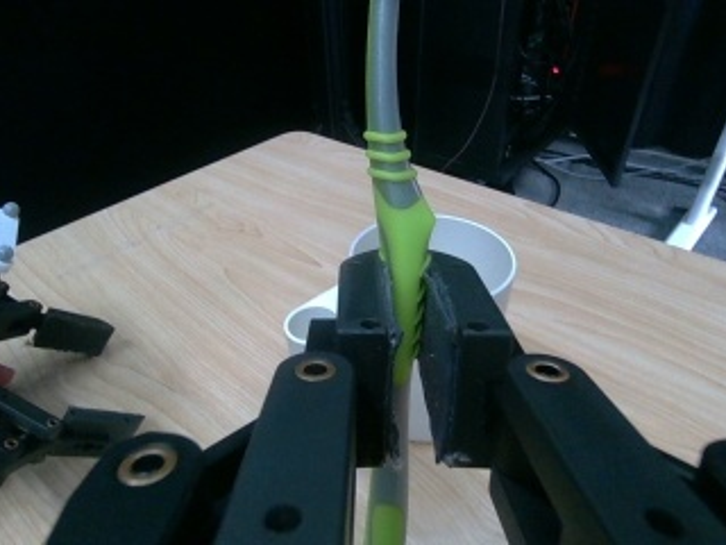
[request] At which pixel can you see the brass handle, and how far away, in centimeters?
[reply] not in this picture
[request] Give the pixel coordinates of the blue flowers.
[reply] no blue flowers in view
